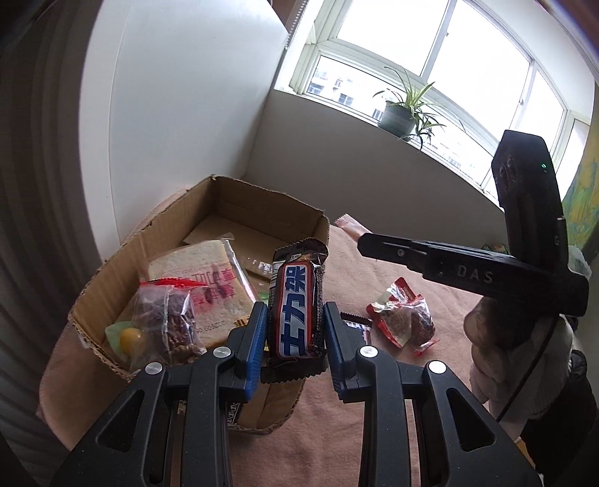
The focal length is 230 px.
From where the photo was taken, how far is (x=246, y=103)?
0.471 meters

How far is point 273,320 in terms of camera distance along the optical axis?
109mm

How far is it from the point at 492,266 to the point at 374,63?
153.1 cm

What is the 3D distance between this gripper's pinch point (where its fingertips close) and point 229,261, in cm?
9.4

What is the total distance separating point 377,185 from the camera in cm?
75.7

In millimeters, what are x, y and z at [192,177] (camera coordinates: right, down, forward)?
(-183, -127, 367)

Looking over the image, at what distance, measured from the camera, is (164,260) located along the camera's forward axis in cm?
18.7

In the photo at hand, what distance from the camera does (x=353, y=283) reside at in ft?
1.017

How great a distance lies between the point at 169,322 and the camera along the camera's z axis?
111 millimetres

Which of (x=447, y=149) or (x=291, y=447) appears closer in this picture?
(x=291, y=447)

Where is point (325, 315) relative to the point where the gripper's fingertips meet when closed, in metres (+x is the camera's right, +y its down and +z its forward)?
(0.015, -0.003, -0.022)

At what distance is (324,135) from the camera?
679 millimetres

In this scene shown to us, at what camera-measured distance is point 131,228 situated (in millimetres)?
228

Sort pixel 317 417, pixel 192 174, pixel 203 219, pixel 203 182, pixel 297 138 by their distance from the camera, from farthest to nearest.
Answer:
1. pixel 297 138
2. pixel 192 174
3. pixel 203 219
4. pixel 203 182
5. pixel 317 417

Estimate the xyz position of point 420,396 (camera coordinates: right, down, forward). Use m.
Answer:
(0.045, 0.053, 0.061)

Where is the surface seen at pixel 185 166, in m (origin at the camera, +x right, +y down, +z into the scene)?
(-0.177, -0.134, 0.325)

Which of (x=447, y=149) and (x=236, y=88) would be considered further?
(x=447, y=149)

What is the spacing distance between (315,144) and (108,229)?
664 mm

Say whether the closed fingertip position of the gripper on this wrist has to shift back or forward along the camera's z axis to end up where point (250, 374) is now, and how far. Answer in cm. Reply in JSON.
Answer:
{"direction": "back", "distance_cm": 5.9}

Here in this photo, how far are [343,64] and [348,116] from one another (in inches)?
33.83

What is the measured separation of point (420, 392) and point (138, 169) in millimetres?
297

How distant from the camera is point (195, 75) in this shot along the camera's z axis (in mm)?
217

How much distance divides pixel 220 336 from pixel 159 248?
13.0 cm

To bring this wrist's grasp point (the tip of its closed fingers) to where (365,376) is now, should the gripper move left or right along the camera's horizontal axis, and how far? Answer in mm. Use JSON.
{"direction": "right", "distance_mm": 25}

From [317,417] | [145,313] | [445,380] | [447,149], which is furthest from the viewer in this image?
[447,149]

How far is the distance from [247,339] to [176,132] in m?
0.291
